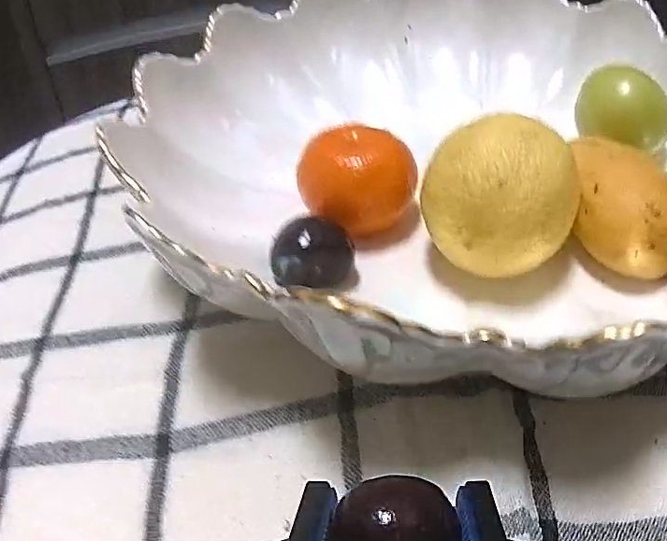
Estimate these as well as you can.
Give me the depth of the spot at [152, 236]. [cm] 14.1 cm
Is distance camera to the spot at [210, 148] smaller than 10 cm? No
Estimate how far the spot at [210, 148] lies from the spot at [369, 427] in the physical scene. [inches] 5.6 in
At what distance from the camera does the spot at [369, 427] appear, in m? 0.171 m
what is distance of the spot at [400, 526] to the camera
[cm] 9.7 cm
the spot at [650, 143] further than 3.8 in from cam Yes
